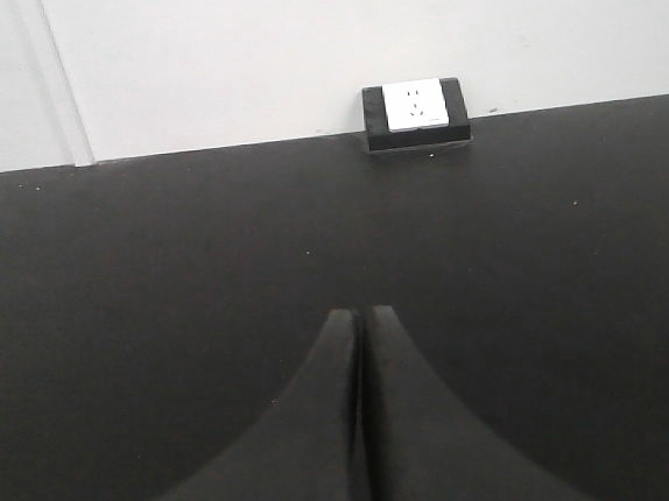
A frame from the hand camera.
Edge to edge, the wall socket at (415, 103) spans 8.6 centimeters.
